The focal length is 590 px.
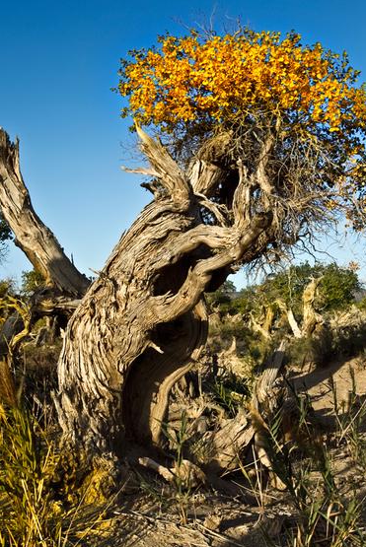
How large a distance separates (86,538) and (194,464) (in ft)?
5.86

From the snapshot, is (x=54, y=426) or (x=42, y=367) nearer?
(x=54, y=426)

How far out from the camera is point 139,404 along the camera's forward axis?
21.1 ft

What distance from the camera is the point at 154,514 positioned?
162 inches

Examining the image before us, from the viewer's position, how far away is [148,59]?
808 centimetres

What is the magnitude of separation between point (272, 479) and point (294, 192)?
394 cm

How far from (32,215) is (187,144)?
249cm

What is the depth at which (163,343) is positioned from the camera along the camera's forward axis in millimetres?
6695

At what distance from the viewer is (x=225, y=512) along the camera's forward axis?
14.1 feet

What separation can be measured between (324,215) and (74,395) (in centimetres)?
425

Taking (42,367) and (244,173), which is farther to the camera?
(42,367)

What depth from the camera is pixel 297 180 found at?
7.74 metres

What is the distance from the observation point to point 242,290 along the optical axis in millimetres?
30492

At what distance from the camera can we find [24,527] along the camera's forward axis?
3.13 metres

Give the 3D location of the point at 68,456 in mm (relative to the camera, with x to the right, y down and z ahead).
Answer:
(-898, 1439, 4599)

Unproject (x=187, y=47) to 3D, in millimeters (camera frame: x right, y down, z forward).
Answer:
(66, -3027, 7808)

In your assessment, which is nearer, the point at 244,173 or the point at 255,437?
the point at 255,437

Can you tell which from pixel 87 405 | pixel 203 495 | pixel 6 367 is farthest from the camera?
pixel 87 405

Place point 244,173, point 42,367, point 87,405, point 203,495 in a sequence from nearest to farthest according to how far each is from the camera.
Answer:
point 203,495 → point 87,405 → point 244,173 → point 42,367

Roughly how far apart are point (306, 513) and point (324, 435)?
373 cm

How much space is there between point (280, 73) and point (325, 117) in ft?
2.78

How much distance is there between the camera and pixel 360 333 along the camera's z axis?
45.1 feet

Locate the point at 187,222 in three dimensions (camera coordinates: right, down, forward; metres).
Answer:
(0.05, -0.55, 6.21)
